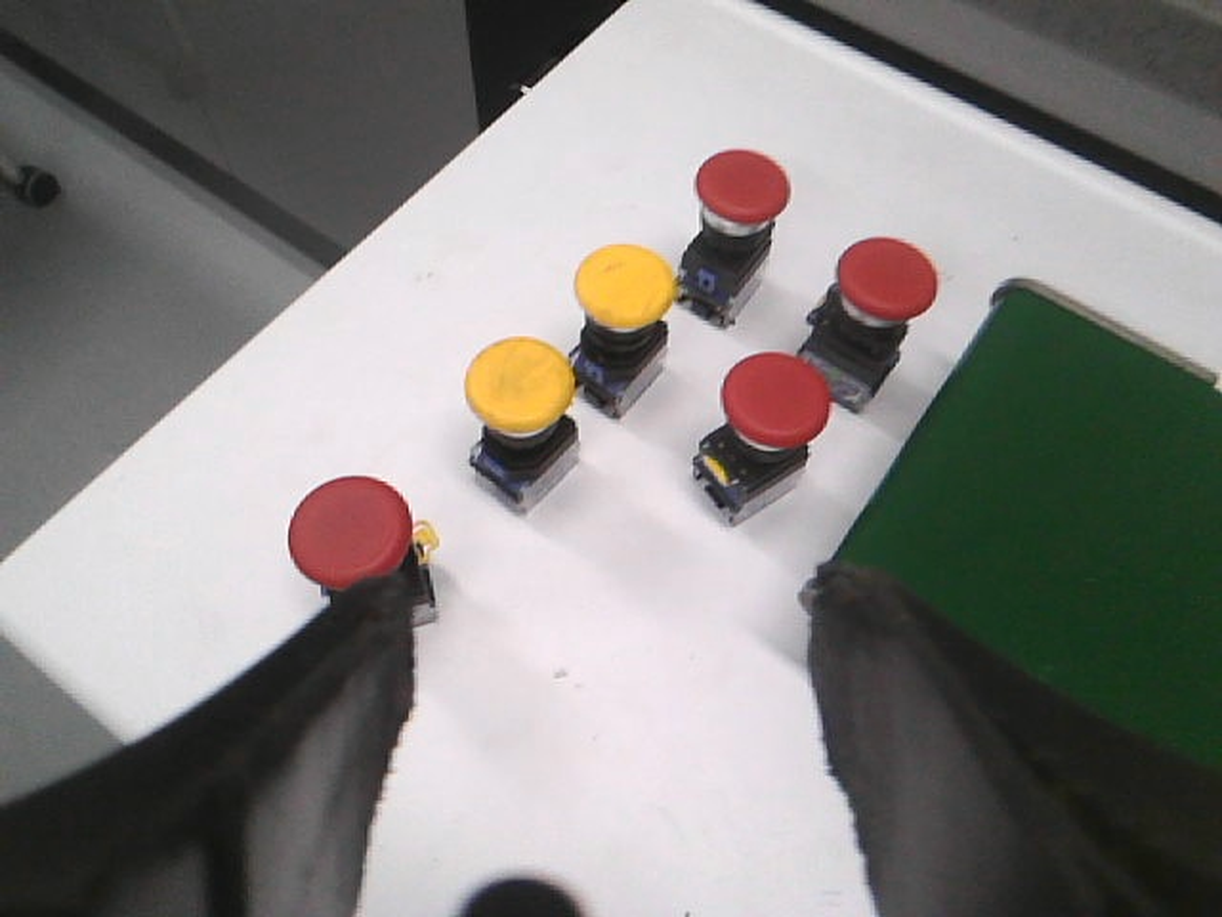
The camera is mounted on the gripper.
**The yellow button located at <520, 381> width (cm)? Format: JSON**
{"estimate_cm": 3.7}

